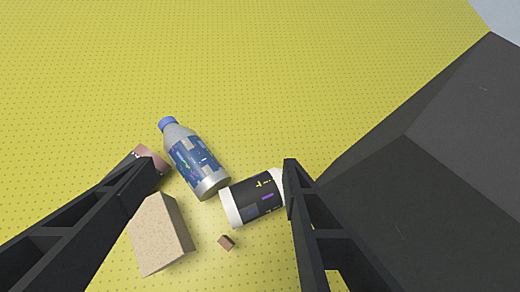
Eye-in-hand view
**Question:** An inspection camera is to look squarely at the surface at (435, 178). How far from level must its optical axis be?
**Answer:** around 0°

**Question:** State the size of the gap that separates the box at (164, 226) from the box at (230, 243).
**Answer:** around 0.04m

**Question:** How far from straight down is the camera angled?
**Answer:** around 24°

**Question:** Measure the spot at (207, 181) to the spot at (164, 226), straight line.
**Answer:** around 0.07m

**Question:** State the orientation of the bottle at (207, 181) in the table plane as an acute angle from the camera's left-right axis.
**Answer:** around 50°

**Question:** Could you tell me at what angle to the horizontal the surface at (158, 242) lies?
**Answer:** around 0°

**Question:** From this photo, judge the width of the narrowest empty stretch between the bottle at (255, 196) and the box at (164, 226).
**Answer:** around 0.06m

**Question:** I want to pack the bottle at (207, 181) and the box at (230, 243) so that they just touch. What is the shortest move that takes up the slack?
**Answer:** around 0.06m

